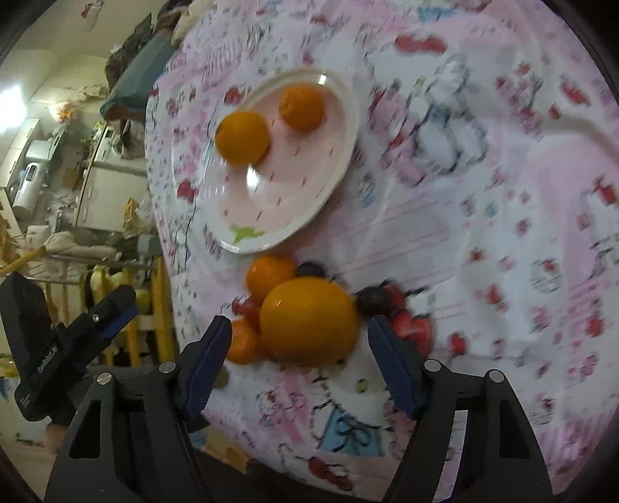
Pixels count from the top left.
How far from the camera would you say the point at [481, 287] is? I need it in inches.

3.9 inches

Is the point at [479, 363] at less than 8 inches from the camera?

yes

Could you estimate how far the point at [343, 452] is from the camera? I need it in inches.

5.0 inches

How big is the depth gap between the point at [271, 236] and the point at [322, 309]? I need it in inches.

2.3 inches

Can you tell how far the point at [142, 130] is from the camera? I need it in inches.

23.9 inches

